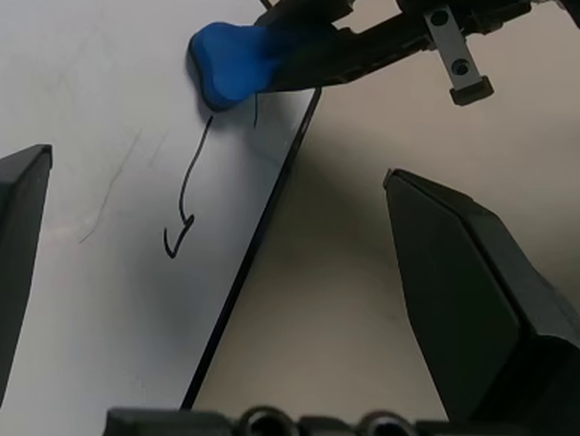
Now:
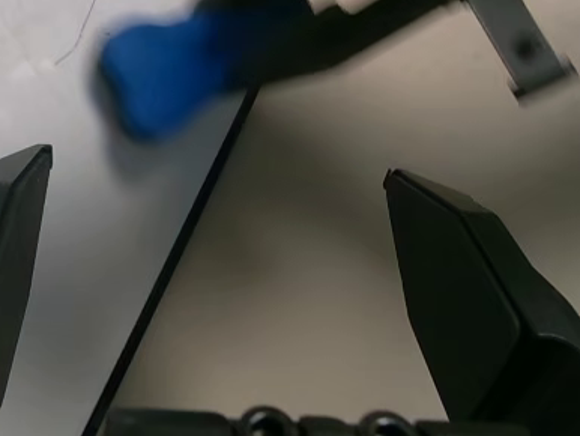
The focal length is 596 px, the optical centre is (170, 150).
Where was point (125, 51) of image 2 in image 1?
moved
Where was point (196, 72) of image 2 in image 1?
moved
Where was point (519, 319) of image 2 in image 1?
on the gripper
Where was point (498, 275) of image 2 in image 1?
on the gripper
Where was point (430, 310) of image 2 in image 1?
on the gripper
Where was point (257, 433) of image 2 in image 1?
on the gripper
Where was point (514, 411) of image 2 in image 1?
on the gripper
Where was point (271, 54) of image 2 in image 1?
moved
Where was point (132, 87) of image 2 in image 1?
moved
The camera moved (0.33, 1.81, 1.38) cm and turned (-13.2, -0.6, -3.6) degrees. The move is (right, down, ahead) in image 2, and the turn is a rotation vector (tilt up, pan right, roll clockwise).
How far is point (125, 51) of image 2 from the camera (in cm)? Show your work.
Match in image 1: it moved, so can't triangulate
Estimated depth ≈ 20.2 cm
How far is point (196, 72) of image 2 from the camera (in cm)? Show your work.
Match in image 1: it moved, so can't triangulate
Estimated depth ≈ 20.5 cm
